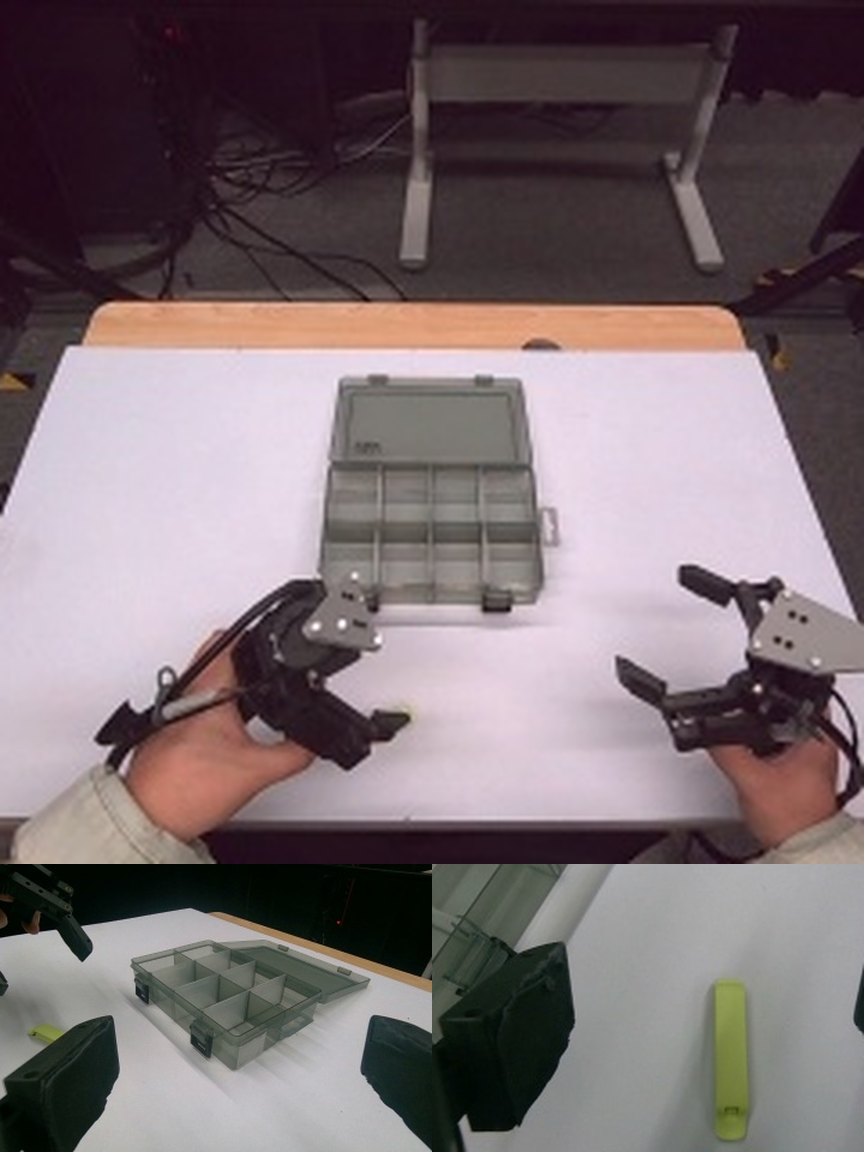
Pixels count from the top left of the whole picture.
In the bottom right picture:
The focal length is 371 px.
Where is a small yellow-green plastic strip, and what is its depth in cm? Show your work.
Pixel: (732, 1059)
Edge pixels: (729, 979), (733, 1140)
Size in the image = sqrt((733 - 729)**2 + (1140 - 979)**2) = 161 px
Actual size ~ 6.8 cm
Depth = focal length * actual size / size in the image = 371 * 6.8 / 161 = 15.7 cm
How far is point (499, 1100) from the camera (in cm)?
7.3
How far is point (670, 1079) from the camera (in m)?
0.16
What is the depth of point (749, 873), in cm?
19.1
